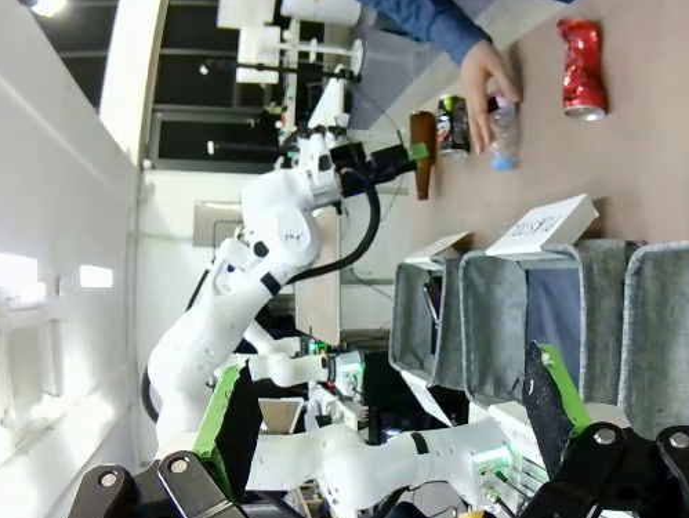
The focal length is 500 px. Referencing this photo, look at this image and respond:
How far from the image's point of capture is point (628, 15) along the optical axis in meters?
0.481

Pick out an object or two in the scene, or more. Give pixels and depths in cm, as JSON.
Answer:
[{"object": "red can", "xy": [581, 68], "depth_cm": 53.1}]

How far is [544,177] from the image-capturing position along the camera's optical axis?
0.674 m

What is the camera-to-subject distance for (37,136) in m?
2.743

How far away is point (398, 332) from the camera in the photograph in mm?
1055

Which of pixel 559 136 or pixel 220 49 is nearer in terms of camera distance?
pixel 559 136

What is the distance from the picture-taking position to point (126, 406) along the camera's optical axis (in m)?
4.694

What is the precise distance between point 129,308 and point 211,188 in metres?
1.732

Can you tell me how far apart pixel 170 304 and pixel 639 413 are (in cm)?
576.2

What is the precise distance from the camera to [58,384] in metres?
2.878

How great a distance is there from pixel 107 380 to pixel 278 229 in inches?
162.74

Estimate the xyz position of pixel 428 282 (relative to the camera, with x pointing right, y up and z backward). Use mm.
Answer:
(169, -47, -1000)

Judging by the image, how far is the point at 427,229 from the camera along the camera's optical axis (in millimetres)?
1103

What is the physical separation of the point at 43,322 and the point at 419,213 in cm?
274.7

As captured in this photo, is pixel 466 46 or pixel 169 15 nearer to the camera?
pixel 466 46

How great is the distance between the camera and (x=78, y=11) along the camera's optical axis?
17.016 feet

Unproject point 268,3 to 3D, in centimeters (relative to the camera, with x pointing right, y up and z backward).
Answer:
(-91.5, 297.3, -531.7)

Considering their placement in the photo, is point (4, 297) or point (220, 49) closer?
point (4, 297)
